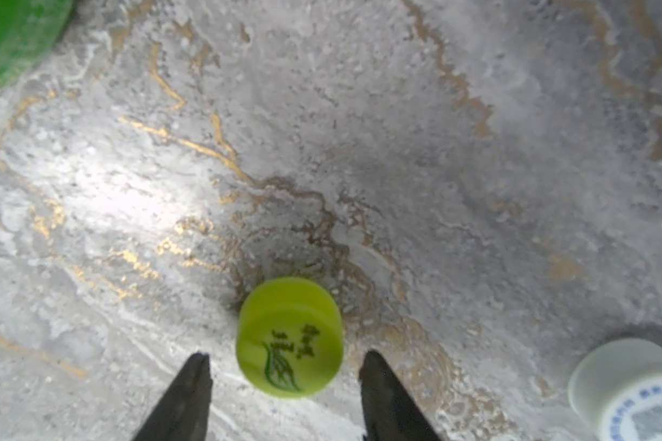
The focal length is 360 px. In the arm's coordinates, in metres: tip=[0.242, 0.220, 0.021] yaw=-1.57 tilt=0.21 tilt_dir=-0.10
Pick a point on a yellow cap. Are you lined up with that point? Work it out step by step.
Yellow cap: pixel (290, 322)
Going straight down, the gripper lands at: (289, 375)
Error right in the image ≈ 0.000 m
Error up in the image ≈ 0.017 m
Image right, in the arm's axes = (cos(yaw), sin(yaw)) = (cos(-1.57), sin(-1.57)) = (0.001, -1.000)
Image up, in the arm's axes = (-sin(yaw), cos(yaw)) = (1.000, 0.001)
Move = error right × image right + error up × image up = 0.000 × (0.001, -1.000) + 0.017 × (1.000, 0.001) = (0.017, 0.000) m
New position = tip + move = (0.242, 0.220) + (0.017, 0.000) = (0.259, 0.220) m
Length of the move = √(0.017² + 0.000²) = 0.017 m
Lined up (within 0.02 m)? 0.017 < 0.02, so yes
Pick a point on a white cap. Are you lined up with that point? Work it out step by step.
White cap: pixel (642, 402)
Going straight down, the gripper lands at: (289, 375)
Error right in the image ≈ 0.096 m
Error up in the image ≈ -0.008 m
Image right, in the arm's axes = (cos(yaw), sin(yaw)) = (cos(-1.57), sin(-1.57)) = (0.001, -1.000)
Image up, in the arm's axes = (-sin(yaw), cos(yaw)) = (1.000, 0.001)
Move = error right × image right + error up × image up = 0.096 × (0.001, -1.000) + (-0.008) × (1.000, 0.001) = (-0.008, -0.096) m
New position = tip + move = (0.242, 0.220) + (-0.008, -0.096) = (0.234, 0.124) m
Length of the move = √((-0.008)² + (-0.096)²) = 0.096 m
Lined up (within 0.02 m)? 0.096 ≥ 0.02, so no
